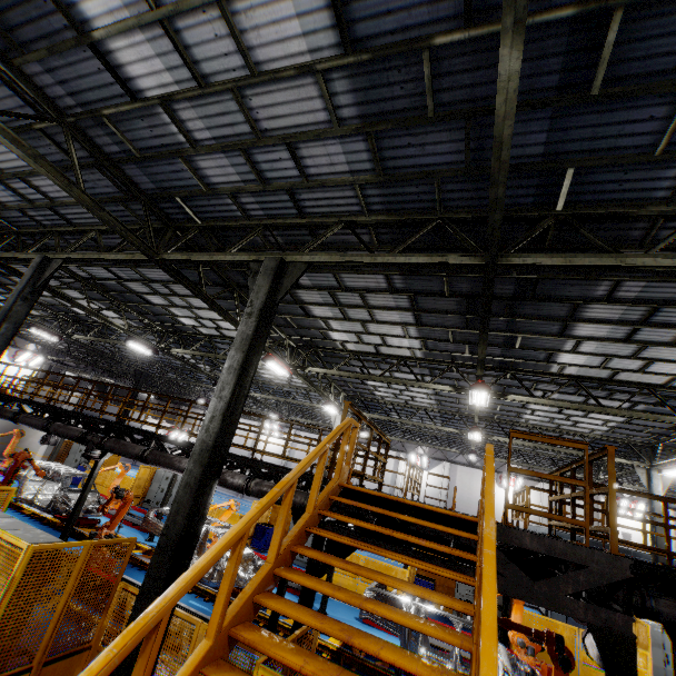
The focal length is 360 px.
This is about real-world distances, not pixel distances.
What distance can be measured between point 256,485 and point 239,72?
30.1 ft

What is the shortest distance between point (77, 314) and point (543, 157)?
2275 centimetres

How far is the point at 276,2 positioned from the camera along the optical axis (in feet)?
14.0

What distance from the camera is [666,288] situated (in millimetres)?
6995

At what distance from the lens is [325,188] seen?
22.3ft

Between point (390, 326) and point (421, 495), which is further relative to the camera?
point (421, 495)

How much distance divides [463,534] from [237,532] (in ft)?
9.37

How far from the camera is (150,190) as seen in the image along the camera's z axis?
8166 mm

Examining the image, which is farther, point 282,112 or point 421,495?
point 421,495

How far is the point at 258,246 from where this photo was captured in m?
9.16

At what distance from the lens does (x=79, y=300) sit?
17.6 meters

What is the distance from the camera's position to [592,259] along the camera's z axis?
17.5 ft

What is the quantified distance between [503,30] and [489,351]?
9781 millimetres

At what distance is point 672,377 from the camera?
33.5 feet

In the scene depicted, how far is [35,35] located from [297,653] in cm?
868

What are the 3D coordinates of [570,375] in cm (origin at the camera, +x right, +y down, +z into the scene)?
(768, 123, 1165)

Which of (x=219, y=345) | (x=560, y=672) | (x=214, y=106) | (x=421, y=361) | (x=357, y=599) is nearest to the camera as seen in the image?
(x=357, y=599)

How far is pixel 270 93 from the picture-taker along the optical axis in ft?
17.5

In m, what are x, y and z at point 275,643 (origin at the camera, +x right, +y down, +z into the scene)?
(-0.55, 2.69, 3.11)

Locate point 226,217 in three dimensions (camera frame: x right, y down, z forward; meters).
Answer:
(-2.61, -2.82, 8.39)

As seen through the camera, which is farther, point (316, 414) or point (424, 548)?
point (316, 414)

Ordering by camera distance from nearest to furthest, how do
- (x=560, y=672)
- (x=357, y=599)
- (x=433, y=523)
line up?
(x=357, y=599) < (x=433, y=523) < (x=560, y=672)

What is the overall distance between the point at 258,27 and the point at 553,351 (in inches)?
406
